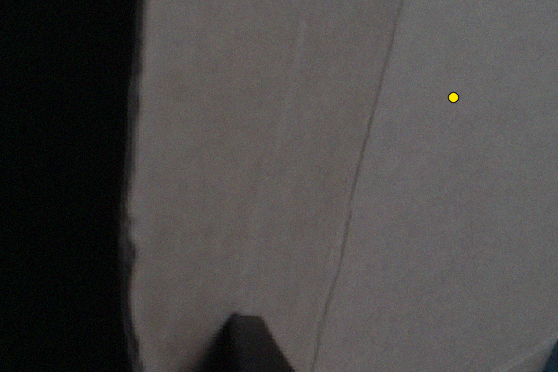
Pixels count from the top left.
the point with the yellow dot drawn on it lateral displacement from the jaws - 57 mm to the right.
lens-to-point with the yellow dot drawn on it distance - 157 mm.
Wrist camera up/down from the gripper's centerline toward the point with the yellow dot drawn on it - Up.
